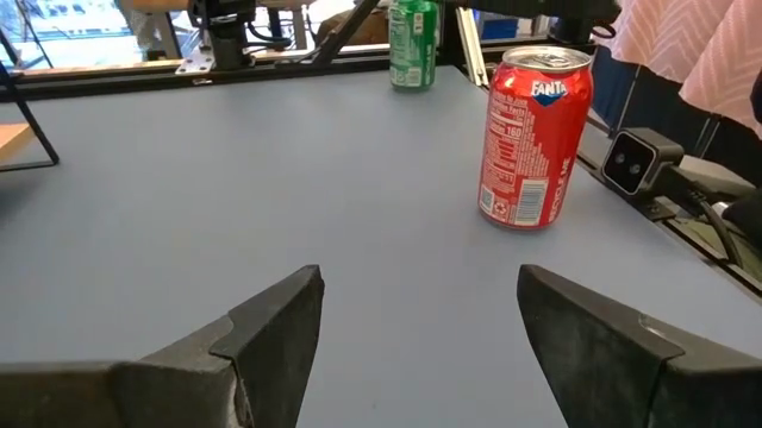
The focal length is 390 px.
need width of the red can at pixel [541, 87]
6.3 centimeters

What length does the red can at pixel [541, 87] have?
13.1 centimeters

